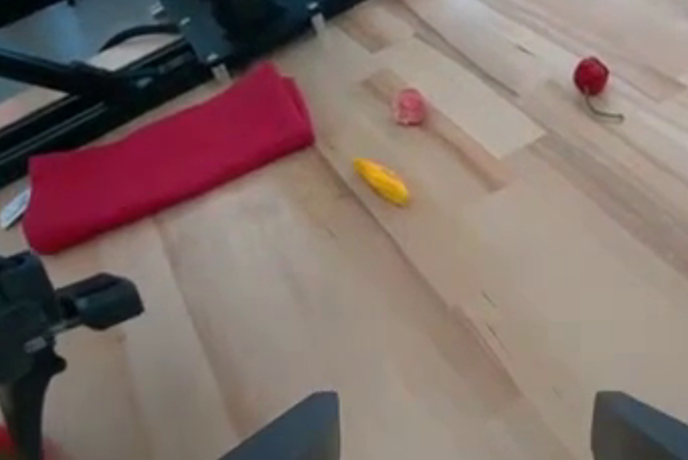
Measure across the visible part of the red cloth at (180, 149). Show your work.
True size ≈ 23.9 cm
Edges: (27, 212), (302, 100)
Size in pixels = √((302 - 27)² + (212 - 100)²) = 297 px
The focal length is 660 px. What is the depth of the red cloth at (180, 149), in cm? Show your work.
Depth = focal length × true size / size in pixels = 660 × 23.9 / 297 = 53.1 cm
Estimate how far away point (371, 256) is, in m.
0.42
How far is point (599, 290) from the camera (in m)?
0.36
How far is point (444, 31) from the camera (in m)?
0.58
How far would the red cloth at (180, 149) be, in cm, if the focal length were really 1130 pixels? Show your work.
Depth = focal length × true size / size in pixels = 1130 × 23.9 / 297 = 90.9 cm
